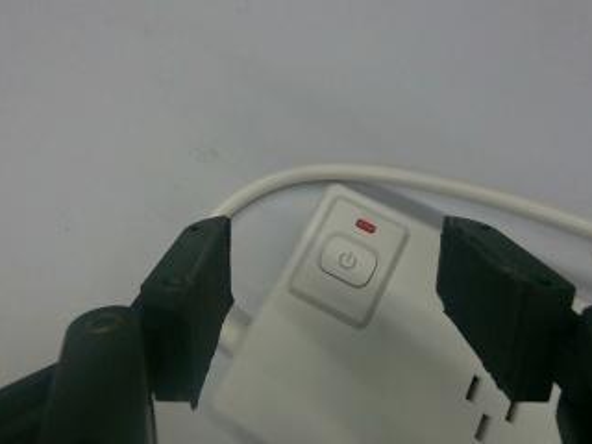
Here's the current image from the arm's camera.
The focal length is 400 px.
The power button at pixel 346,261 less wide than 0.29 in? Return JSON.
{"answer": false}
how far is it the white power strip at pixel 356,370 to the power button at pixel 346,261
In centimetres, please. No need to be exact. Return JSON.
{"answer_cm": 3}
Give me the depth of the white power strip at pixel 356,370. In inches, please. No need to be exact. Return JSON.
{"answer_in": 5}
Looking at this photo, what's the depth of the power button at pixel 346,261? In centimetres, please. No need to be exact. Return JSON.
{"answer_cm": 13}
